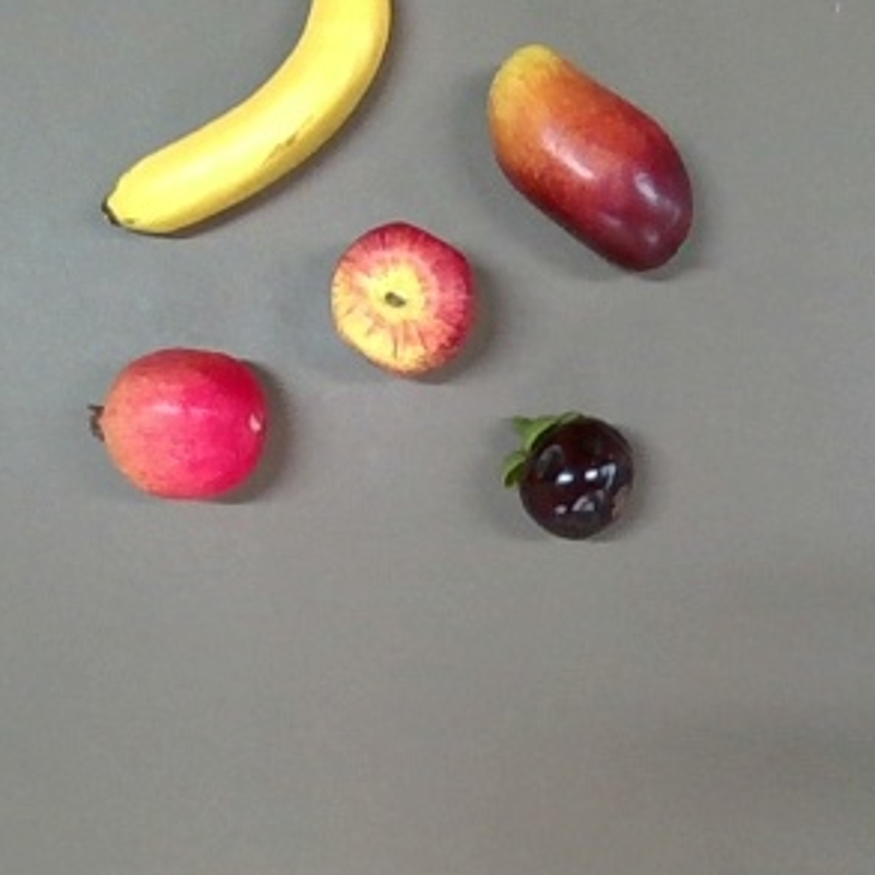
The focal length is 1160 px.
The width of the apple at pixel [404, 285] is 70 millimeters.
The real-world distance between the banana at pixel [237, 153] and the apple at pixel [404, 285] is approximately 111 millimeters.
